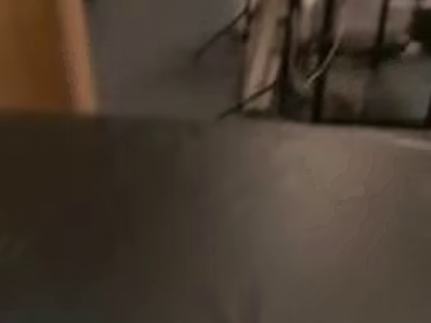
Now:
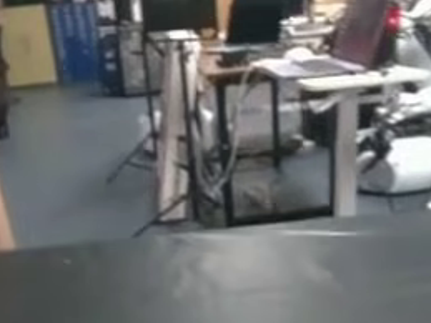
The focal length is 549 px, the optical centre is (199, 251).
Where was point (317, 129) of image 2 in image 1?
[429, 31]
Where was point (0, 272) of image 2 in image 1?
[91, 137]
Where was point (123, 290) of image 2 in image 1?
[217, 177]
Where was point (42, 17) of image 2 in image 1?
out of view
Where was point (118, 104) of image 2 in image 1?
out of view
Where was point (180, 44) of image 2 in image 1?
out of view
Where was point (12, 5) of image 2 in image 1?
out of view
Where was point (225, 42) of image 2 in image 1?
out of view
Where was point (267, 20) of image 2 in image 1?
out of view
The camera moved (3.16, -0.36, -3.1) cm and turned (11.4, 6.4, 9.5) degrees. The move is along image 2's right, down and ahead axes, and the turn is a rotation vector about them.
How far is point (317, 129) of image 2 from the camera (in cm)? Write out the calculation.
Same point in image 1: (429, 31)
Lens distortion: small
Corrected for the turn = (429, 31) rotated by (-11.4, -6.4, -9.5) degrees = (322, 129)
Shift in x = 322 - 317 = 5 px, too small to triangulate
Estimated depth ≈ 384.6 cm
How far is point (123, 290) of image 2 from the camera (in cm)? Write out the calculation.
Same point in image 1: (217, 177)
Lens distortion: small
Corrected for the turn = (217, 177) rotated by (-11.4, -6.4, -9.5) degrees = (152, 289)
Shift in x = 152 - 123 = 29 px
Pixels from centre = 152 - 199 = -47 px
Depth = (focal length × move right - pixels from centre × move ahead) / shift = (549 × 3.16 - (-47) × (-3.1)) / 29 = (1734.84 - 145.7) / 29 = 1589.14 / 29 = 54.8 cm
